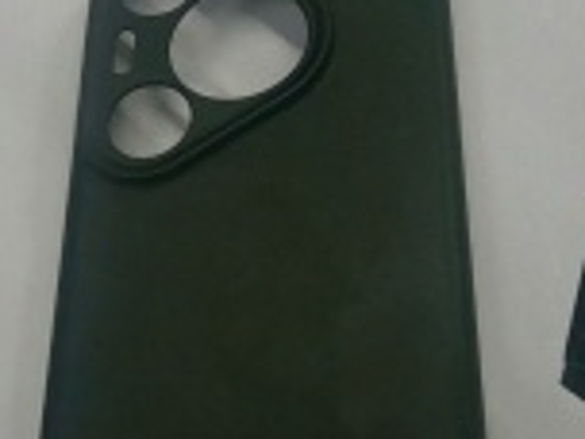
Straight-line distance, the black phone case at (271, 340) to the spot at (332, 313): 0.012 metres.
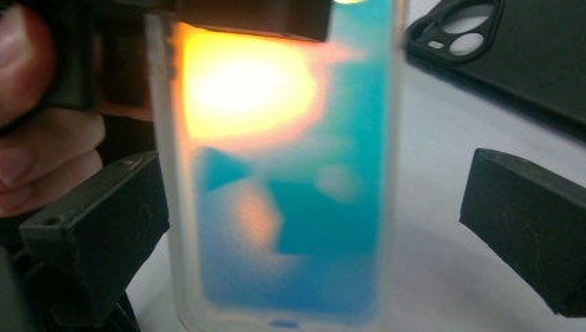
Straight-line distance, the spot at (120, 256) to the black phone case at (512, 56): 0.195 metres.
